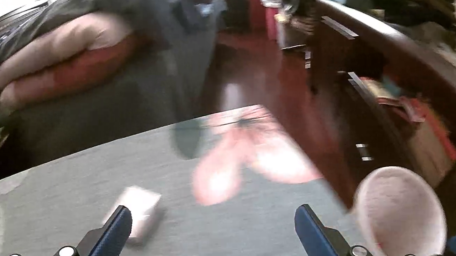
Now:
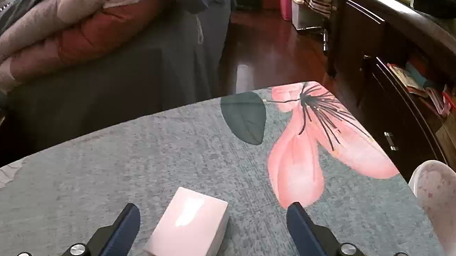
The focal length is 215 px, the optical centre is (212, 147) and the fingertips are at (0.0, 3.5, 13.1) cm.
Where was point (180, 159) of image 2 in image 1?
[138, 169]
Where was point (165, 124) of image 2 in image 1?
[131, 145]
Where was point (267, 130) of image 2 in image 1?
[200, 148]
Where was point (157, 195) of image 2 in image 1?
[121, 192]
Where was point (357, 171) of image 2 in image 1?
[271, 177]
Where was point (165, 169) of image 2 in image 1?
[128, 175]
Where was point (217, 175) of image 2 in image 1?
[161, 180]
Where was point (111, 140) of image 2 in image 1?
[93, 156]
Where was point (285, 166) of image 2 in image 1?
[209, 173]
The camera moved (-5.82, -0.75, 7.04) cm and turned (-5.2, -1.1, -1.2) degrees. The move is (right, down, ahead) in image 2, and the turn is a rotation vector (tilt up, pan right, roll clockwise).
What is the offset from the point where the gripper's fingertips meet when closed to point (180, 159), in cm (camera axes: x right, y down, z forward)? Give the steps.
In image 1: (138, 169)
Lens distortion: too large to triangulate
Depth by eye ≈ 17.7 cm
Right of the camera = (x - centre x) · depth / focal length = (180 - 212) · 17.7 / 215 = -2.6 cm
Down from the camera = (y - centre y) · depth / focal length = (159 - 147) · 17.7 / 215 = 1.0 cm
Offset = (right, down, depth) - fingertips = (-2.6, 1.0, 17.7) - (0.0, 3.5, 13.1) = (-2.6, -2.5, 4.6) cm
Between the fingers? no
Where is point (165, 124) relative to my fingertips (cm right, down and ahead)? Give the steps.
In image 1: (131, 145)
Lens distortion: too large to triangulate
Depth by eye ≈ 20.6 cm
Right of the camera = (x - centre x) · depth / focal length = (165 - 212) · 20.6 / 215 = -4.5 cm
Down from the camera = (y - centre y) · depth / focal length = (124 - 147) · 20.6 / 215 = -2.2 cm
Offset = (right, down, depth) - fingertips = (-4.5, -2.2, 20.6) - (0.0, 3.5, 13.1) = (-4.5, -5.7, 7.5) cm
Between the fingers? no
